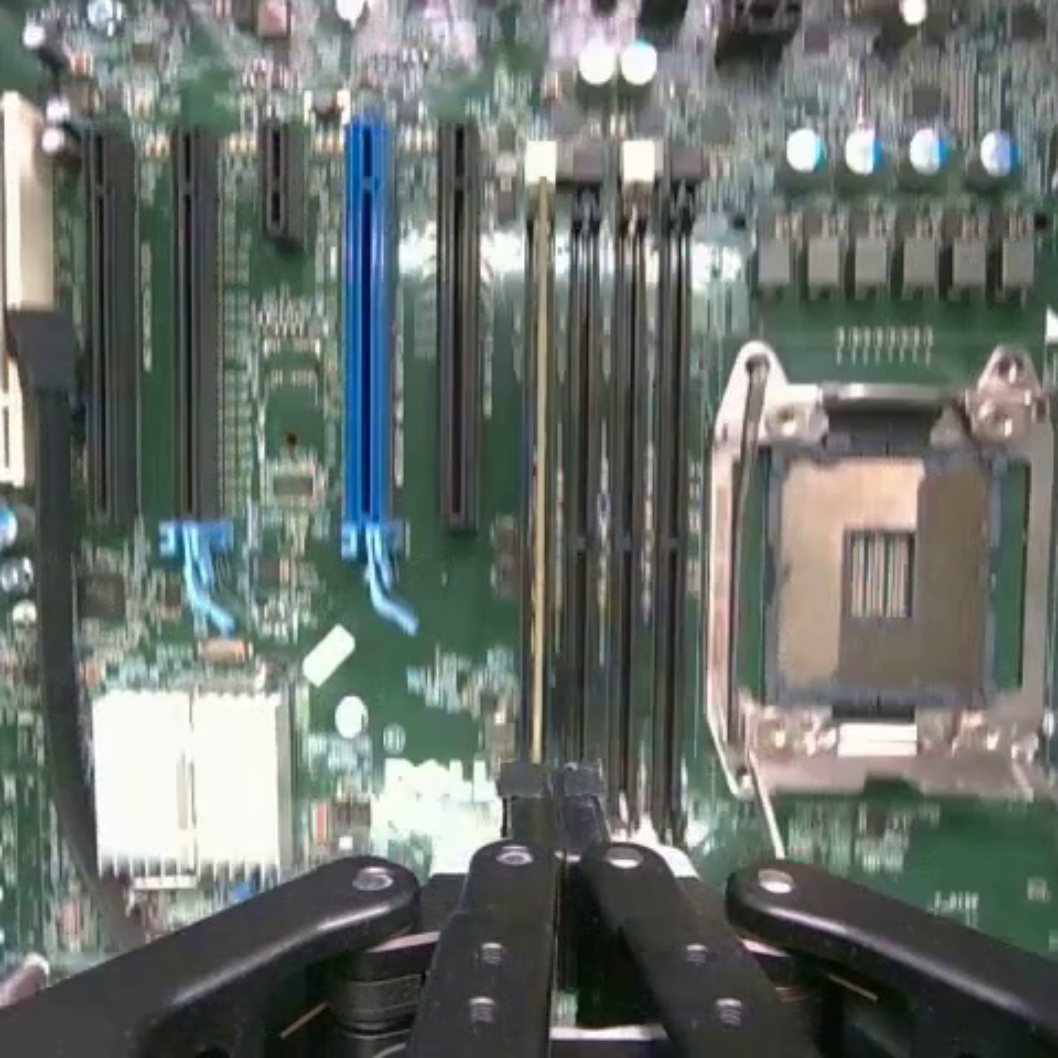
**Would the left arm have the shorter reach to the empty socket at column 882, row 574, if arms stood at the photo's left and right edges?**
no

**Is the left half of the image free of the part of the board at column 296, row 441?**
no

